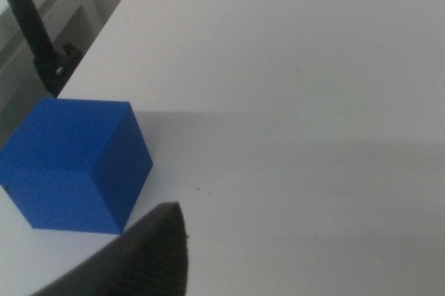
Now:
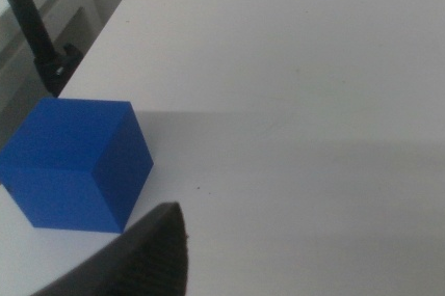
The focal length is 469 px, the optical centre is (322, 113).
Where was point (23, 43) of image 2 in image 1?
[22, 42]
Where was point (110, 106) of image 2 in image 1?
[110, 106]
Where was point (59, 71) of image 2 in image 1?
[59, 70]
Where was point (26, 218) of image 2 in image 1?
[25, 219]
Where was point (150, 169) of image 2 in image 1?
[149, 170]
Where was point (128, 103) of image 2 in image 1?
[127, 103]
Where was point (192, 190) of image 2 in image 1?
[192, 191]
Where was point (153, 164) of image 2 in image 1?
[152, 165]
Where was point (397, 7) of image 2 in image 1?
[397, 6]
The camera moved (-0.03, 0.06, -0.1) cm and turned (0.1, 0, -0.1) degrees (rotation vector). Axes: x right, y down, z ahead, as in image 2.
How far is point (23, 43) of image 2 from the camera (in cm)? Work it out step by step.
In image 1: (22, 42)
Lens distortion: small
Without the rotation = (22, 42) rotated by (-0.1, 0, 0.1) degrees = (22, 42)
Parallax in x = 22 − 23 = -1 px, too small to triangulate
Depth ≈ 41.7 cm
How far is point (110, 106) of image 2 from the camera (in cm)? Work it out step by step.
In image 1: (110, 106)
Lens distortion: small
Without the rotation = (110, 106) rotated by (-0.1, 0, 0.1) degrees = (110, 106)
Parallax in x = 110 − 110 = 0 px, too small to triangulate
Depth ≈ 24.2 cm
